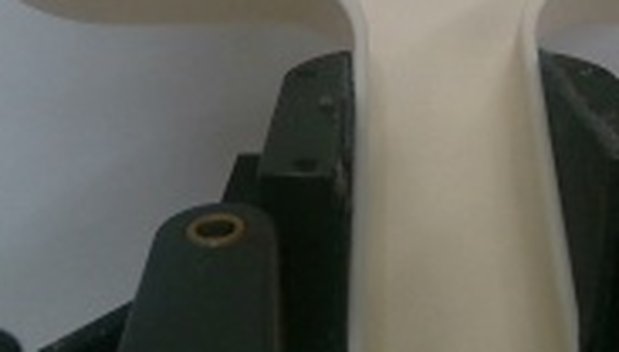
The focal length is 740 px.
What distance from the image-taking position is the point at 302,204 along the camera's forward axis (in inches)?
2.93

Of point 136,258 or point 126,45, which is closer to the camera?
point 136,258

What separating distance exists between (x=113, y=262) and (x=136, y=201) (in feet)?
0.05

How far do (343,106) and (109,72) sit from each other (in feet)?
0.40

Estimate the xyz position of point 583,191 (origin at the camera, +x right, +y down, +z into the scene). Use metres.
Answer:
(0.030, 0.002, 0.079)

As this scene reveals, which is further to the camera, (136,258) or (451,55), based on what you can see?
(136,258)

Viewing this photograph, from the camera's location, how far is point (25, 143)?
0.612 ft

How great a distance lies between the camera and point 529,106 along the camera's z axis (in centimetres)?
9.2

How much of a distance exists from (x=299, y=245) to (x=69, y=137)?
12.6 cm

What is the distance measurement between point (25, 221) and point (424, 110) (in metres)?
0.11

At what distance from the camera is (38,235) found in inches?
6.92

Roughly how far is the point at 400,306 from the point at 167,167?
0.335 feet

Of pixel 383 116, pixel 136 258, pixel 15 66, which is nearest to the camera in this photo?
pixel 383 116

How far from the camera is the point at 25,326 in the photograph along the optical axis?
0.17m

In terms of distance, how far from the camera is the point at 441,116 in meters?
0.10

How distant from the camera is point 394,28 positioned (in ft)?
0.35

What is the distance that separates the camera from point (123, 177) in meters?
0.18

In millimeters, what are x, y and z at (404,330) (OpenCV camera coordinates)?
(12, 18, 90)

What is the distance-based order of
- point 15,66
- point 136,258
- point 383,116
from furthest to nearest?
point 15,66
point 136,258
point 383,116

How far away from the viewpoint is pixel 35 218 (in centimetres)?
17.8

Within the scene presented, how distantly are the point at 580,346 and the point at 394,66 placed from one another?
0.04 metres

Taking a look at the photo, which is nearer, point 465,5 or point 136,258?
point 465,5

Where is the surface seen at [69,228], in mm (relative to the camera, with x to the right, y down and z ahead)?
(-55, 12, 176)
